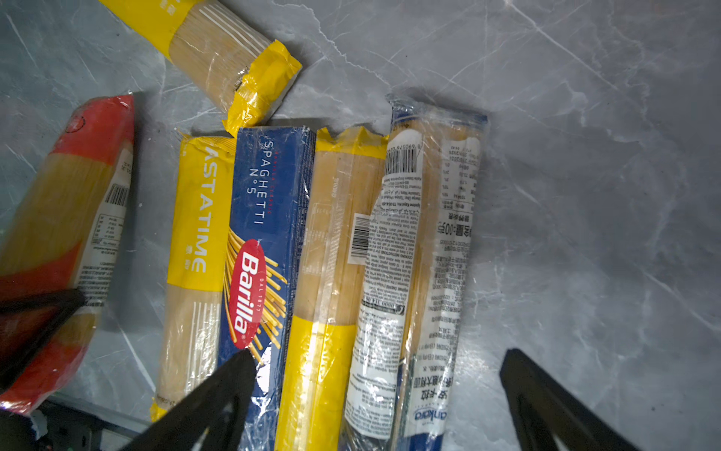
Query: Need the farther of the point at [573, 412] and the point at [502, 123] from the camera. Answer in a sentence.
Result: In this photo, of the point at [573, 412] and the point at [502, 123], the more distant one is the point at [502, 123].
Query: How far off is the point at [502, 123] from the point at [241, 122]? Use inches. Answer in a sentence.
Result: Going straight from the point at [241, 122] to the point at [502, 123] covers 9.2 in.
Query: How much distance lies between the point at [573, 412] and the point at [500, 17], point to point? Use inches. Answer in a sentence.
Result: A straight line from the point at [573, 412] to the point at [500, 17] would be 10.2 in long.
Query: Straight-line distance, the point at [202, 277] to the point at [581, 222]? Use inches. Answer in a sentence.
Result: Between the point at [202, 277] and the point at [581, 222], the distance is 12.7 in.
